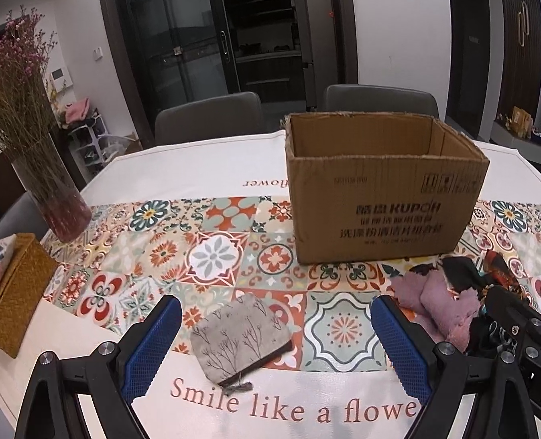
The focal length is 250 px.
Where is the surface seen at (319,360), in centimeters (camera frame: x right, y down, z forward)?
(5.0, 14.6, 22.4)

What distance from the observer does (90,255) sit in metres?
0.40

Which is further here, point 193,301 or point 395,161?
point 193,301

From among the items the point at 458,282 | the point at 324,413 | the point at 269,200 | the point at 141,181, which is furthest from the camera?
the point at 141,181

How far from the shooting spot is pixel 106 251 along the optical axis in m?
0.40

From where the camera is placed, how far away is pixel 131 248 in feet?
1.30

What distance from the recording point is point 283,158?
0.55 m

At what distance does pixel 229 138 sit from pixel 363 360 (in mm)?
649

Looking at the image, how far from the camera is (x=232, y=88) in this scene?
4.680 feet

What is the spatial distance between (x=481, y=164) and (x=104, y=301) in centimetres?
54.1

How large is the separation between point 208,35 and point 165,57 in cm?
35.8

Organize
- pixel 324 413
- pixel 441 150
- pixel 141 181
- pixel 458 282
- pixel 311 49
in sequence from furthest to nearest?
pixel 311 49, pixel 141 181, pixel 441 150, pixel 458 282, pixel 324 413

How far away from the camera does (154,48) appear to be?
1.27 meters

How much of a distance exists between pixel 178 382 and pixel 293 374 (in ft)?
0.43

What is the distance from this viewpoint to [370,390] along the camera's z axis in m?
0.19

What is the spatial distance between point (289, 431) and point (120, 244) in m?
0.42

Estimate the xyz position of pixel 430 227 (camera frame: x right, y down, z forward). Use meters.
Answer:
(0.193, 0.008, 0.253)

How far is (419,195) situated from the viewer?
226 mm

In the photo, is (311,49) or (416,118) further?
(311,49)

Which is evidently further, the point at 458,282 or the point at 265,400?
the point at 458,282

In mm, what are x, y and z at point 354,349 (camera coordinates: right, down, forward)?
(89, 137, 225)

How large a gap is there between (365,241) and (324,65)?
1499 mm

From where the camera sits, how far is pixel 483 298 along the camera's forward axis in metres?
0.20
